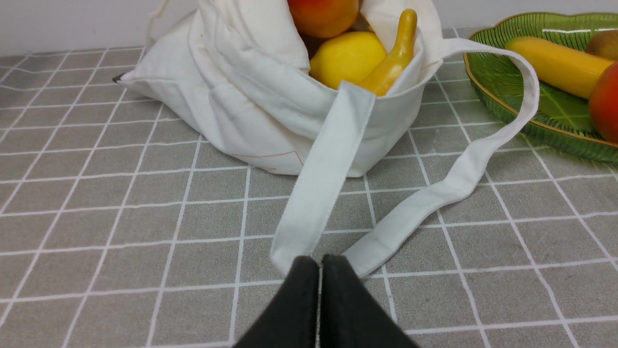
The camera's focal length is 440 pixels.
How far apart, point to point, are the banana at (393,58) and the lemon at (345,58)?
1) 88 millimeters 2) 43 millimeters
Answer:
2)
how far is the spot at (236,313) from the spot at (56,51) in real life
1) 423 millimeters 2) 1201 millimeters 3) 848 millimeters 4) 599 millimeters
Answer:
1)
Is the lemon at (345,58) at a shallower depth than the spot at (236,313)?
1) No 2) Yes
Answer:
1)
Estimate the distance between the camera and the banana at (393,58).
1) 147 millimeters 2) 322 millimeters
Answer:
2)
Which is more close to camera, the spot at (362,77) or the spot at (56,51)?
1) the spot at (362,77) 2) the spot at (56,51)
Answer:
1)
Report the point-to-point distance between the spot at (362,77) and the spot at (141,287).
1) 221 millimeters 2) 478 millimeters
Answer:
1)
Can you estimate how far the spot at (371,58) is from the spot at (414,35)?
1) 79 millimeters 2) 40 millimeters 3) 157 millimeters 4) 20 millimeters
Answer:
2)
Please report the distance between the lens and the spot at (141,287).
1) 400 millimeters 2) 259 millimeters
Answer:
2)
